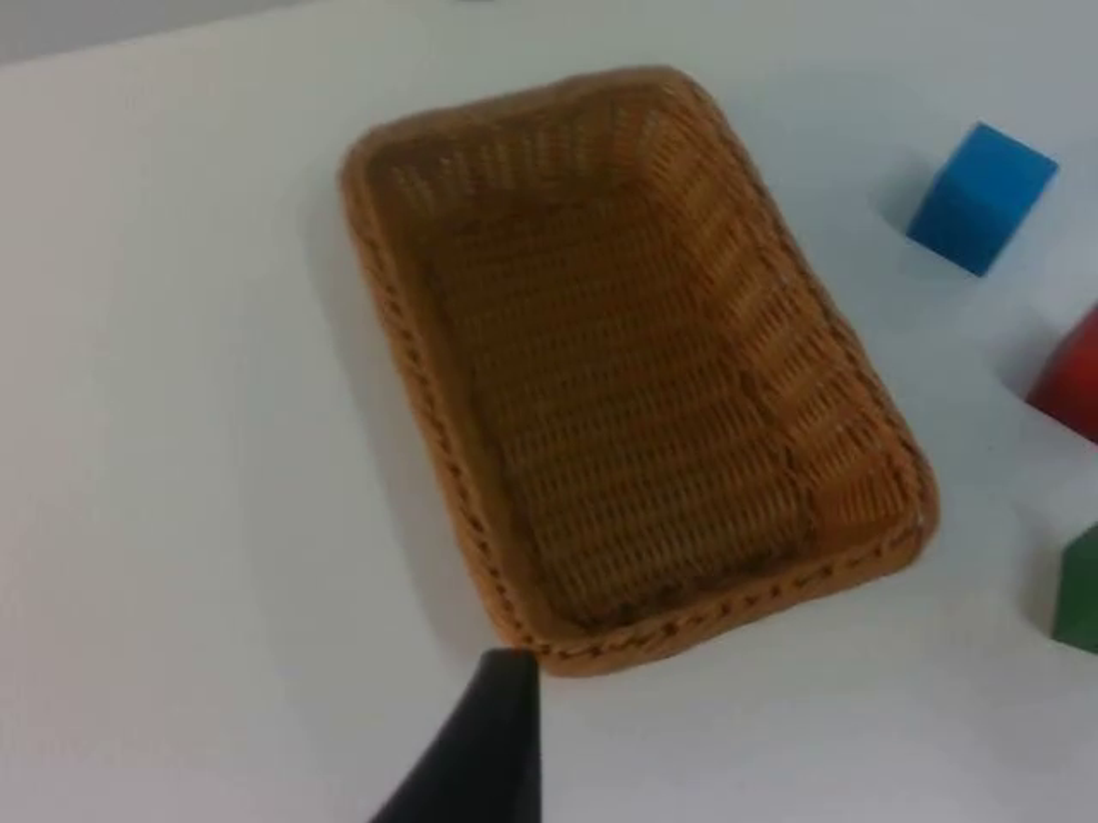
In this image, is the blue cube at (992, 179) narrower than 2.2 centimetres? No
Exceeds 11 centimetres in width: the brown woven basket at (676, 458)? Yes
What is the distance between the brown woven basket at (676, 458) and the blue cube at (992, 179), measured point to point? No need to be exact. About 22 centimetres
